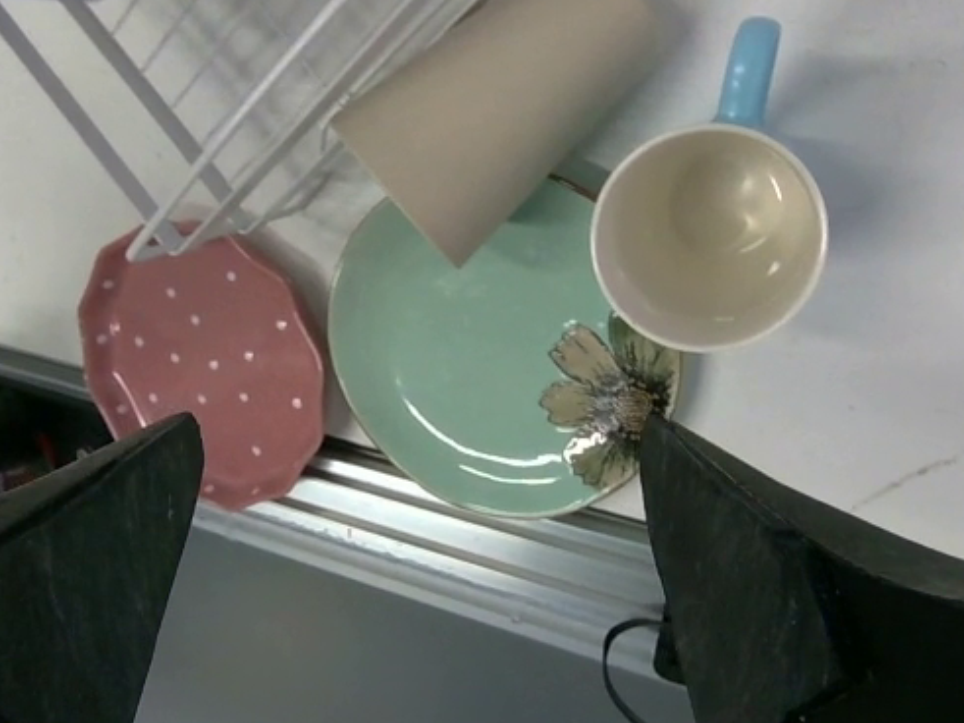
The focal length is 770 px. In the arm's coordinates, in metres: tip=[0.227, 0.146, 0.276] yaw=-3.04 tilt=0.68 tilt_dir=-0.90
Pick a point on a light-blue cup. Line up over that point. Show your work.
Light-blue cup: pixel (709, 236)
Spot straight below the gripper: (610, 262)
Error right in the image: about 0.027 m
Error up in the image: about -0.003 m
Image right, in the arm's axes = (cos(yaw), sin(yaw)) = (cos(-3.04), sin(-3.04)) = (-0.995, -0.101)
Image up, in the arm's axes = (-sin(yaw), cos(yaw)) = (0.101, -0.995)
Move = error right * image right + error up * image up = 0.027 * (-0.995, -0.101) + (-0.003) * (0.101, -0.995) = (-0.027, 0.000) m
New position = tip + move = (0.227, 0.146) + (-0.027, 0.000) = (0.200, 0.146) m
Length of the move = sqrt((-0.027)^2 + 0.000^2) = 0.027 m
Lined up before moving (within 0.02 m)? 0.027 >= 0.02, so no
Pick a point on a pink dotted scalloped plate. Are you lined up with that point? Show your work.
Pink dotted scalloped plate: pixel (203, 334)
Spot straight below the gripper: (610, 262)
Error right in the image: about -0.281 m
Error up in the image: about -0.089 m
Image right, in the arm's axes = (cos(yaw), sin(yaw)) = (cos(-3.04), sin(-3.04)) = (-0.995, -0.101)
Image up, in the arm's axes = (-sin(yaw), cos(yaw)) = (0.101, -0.995)
Move = error right * image right + error up * image up = -0.281 * (-0.995, -0.101) + (-0.089) * (0.101, -0.995) = (0.271, 0.117) m
New position = tip + move = (0.227, 0.146) + (0.271, 0.117) = (0.498, 0.263) m
Length of the move = sqrt(0.271^2 + 0.117^2) = 0.295 m
Lined up (within 0.02 m)? 0.295 >= 0.02, so no
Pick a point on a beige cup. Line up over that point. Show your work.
Beige cup: pixel (470, 126)
Spot straight below the gripper: (610, 262)
Error right in the image: about -0.061 m
Error up in the image: about 0.049 m
Image right, in the arm's axes = (cos(yaw), sin(yaw)) = (cos(-3.04), sin(-3.04)) = (-0.995, -0.101)
Image up, in the arm's axes = (-sin(yaw), cos(yaw)) = (0.101, -0.995)
Move = error right * image right + error up * image up = -0.061 * (-0.995, -0.101) + 0.049 * (0.101, -0.995) = (0.066, -0.043) m
New position = tip + move = (0.227, 0.146) + (0.066, -0.043) = (0.293, 0.103) m
Length of the move = sqrt(0.066^2 + (-0.043)^2) = 0.079 m
Lined up before moving (within 0.02 m)? 0.079 >= 0.02, so no
